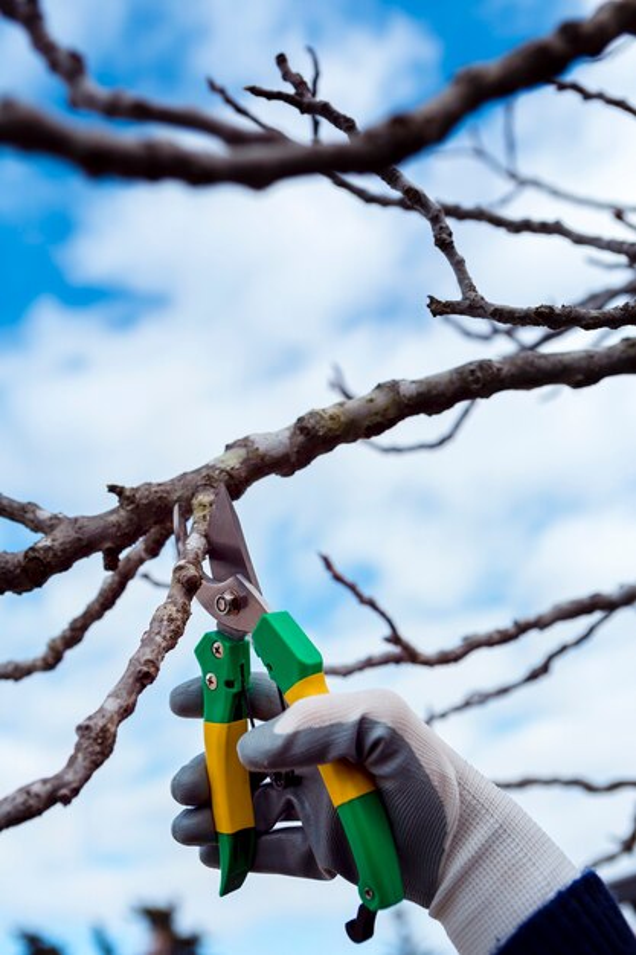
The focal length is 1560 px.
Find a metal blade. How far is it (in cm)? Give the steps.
Pixel: (228, 542)
Edge pixels: (217, 488), (260, 592)
Size in pixels = sqrt((260 - 217)**2 + (592 - 488)**2) = 113 px
Physical size ~ 5.1 cm
Depth = focal length * physical size / size in pixels = 1560 * 5.1 / 113 = 70.4 cm
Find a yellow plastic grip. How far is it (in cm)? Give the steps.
Pixel: (339, 769)
Edge pixels: (302, 679), (353, 798)
Size in pixels = sqrt((353 - 302)**2 + (798 - 679)**2) = 129 px
Physical size ~ 5.4 cm
Depth = focal length * physical size / size in pixels = 1560 * 5.4 / 129 = 65.3 cm
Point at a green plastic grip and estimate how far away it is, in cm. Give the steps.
Pixel: (340, 774)
Edge pixels: (273, 615), (395, 902)
Size in pixels = sqrt((395 - 273)**2 + (902 - 615)**2) = 312 px
Physical size ~ 12.9 cm
Depth = focal length * physical size / size in pixels = 1560 * 12.9 / 312 = 64.5 cm
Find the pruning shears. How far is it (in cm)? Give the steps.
Pixel: (292, 687)
Edge pixels: (176, 510), (359, 940)
Size in pixels = sqrt((359 - 176)**2 + (940 - 510)**2) = 467 px
Physical size ~ 20.7 cm
Depth = focal length * physical size / size in pixels = 1560 * 20.7 / 467 = 69.1 cm
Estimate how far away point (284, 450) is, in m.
0.734
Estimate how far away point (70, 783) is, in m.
0.483
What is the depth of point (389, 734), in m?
0.640
